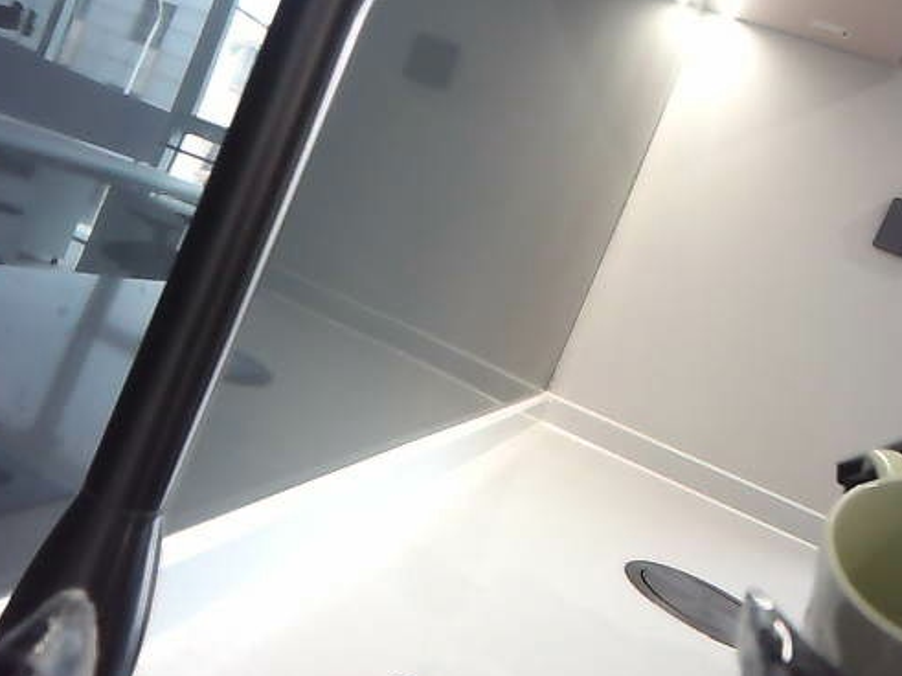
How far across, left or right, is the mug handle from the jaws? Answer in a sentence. I'd say 19.1 cm right.
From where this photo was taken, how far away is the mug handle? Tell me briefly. About 38.7 cm.
